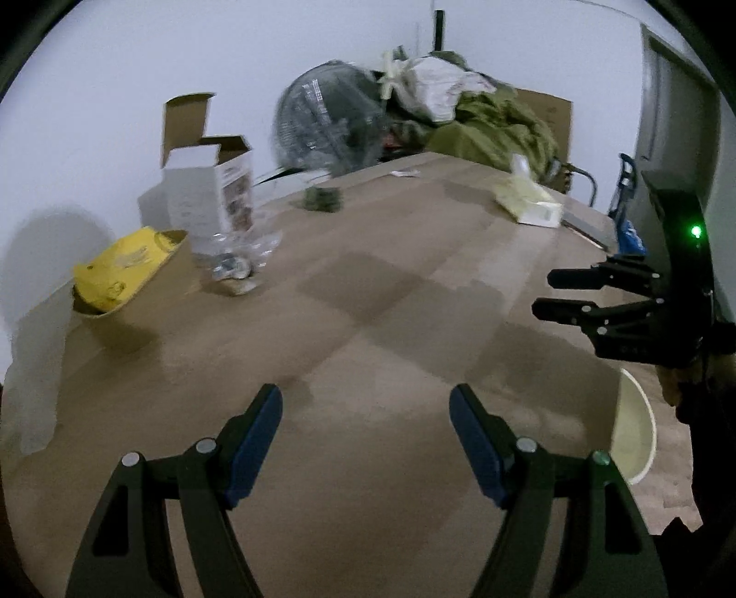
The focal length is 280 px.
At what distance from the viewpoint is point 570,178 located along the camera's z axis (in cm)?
106.9

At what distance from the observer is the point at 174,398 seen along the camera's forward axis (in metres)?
0.189

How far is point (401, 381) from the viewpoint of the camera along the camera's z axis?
0.212 meters

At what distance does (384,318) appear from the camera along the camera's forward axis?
0.859ft

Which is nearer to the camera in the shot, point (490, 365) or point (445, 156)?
point (490, 365)

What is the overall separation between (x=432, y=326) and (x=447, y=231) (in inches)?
7.86

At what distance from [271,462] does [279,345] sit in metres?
0.104

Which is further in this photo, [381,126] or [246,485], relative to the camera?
[381,126]

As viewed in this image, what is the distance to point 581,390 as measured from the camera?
0.193m

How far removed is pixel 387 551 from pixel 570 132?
2241 mm

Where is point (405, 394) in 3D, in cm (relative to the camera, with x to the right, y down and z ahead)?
(3.1, 6.0, 20.3)

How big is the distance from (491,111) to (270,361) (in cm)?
105.7

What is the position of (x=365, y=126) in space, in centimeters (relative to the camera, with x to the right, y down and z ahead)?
(0.3, -51.7, 65.7)

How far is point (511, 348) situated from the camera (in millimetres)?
232

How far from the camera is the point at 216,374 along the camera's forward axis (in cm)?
21.1

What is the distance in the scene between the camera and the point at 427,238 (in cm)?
37.2

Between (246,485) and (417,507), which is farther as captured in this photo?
(417,507)

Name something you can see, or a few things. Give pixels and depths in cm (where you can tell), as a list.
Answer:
- yellow wrapper (122, 265)
- tissue pack (528, 200): 39.0 cm
- open white carton (209, 184): 27.2 cm
- pale bin (637, 433)
- small white wrapper (404, 173): 59.1 cm
- dark green wad (322, 198): 42.8 cm
